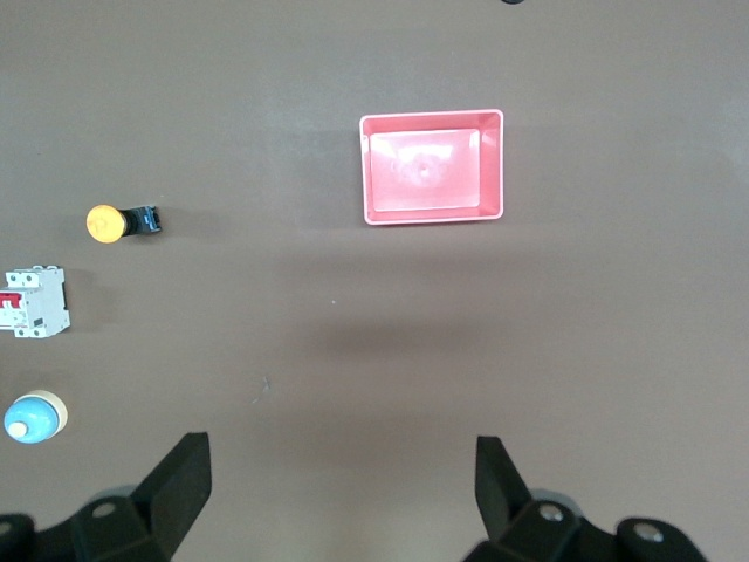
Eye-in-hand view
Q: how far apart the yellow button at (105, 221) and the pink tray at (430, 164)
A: 13.9 in
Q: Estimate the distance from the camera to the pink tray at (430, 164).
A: 20.7 in
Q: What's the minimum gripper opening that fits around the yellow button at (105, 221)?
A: 1.6 in
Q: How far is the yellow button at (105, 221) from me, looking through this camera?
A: 18.1 in
